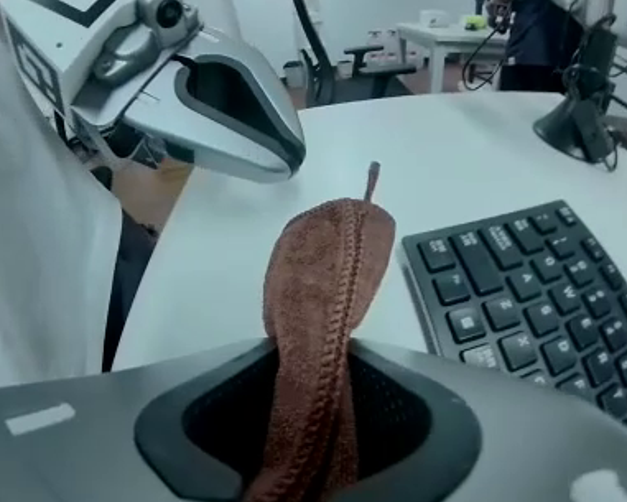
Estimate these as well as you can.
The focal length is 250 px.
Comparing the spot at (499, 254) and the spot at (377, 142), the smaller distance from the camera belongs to the spot at (499, 254).
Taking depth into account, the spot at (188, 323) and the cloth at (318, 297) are 95 mm apart.
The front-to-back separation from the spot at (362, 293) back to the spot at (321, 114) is 195 mm.
